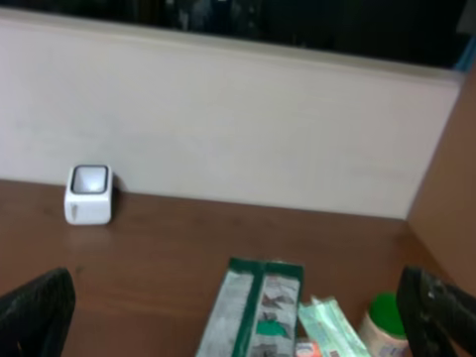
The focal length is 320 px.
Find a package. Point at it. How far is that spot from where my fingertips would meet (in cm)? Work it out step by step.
Where the fingertips would meet: at (230, 295), depth ≈ 9.5 cm
Package: at (250, 328), depth ≈ 46.3 cm
Ahead = object depth − fingertip depth = 46.3 − 9.5 = 36.8 cm
Right of the fingertips ≈ 2.8 cm
Down from the fingertips ≈ 18.4 cm
Distance = √(ahead² + right² + down²) = √(36.8² + 2.8² + 18.4²) = 41.2 cm
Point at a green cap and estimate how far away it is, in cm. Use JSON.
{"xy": [383, 311], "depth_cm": 47.5}
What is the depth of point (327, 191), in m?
0.813
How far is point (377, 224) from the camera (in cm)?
81.8
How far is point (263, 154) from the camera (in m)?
0.759
